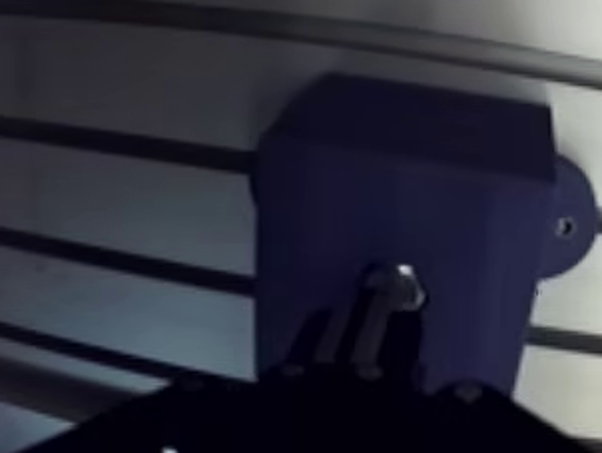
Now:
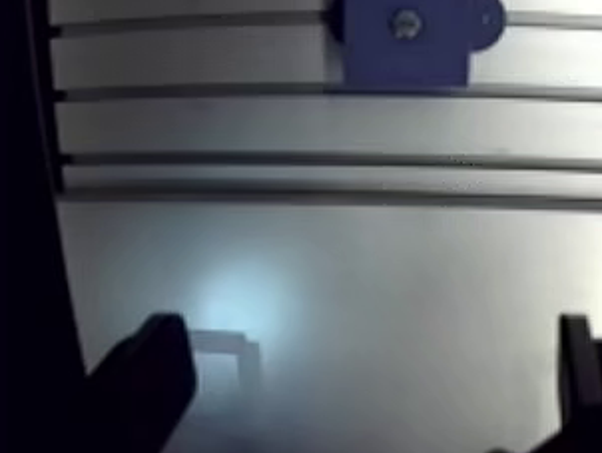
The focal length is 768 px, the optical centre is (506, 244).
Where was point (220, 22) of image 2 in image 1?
[71, 137]
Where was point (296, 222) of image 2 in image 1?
out of view
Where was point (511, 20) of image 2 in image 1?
out of view
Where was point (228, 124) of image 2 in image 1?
[90, 307]
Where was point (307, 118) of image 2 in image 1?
[217, 326]
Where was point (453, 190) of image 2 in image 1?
out of view
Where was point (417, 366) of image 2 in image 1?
out of view
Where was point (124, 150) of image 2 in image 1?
out of view
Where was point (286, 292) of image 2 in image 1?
out of view
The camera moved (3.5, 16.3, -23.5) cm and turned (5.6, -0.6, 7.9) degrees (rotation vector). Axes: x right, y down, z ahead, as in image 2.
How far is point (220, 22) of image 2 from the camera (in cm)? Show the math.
Same point in image 1: (71, 137)
Lens distortion: too large to triangulate
Depth ≈ 49.6 cm
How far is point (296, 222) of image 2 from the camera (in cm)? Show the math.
Same point in image 1: out of view, so can't triangulate
Depth ≈ 53.1 cm
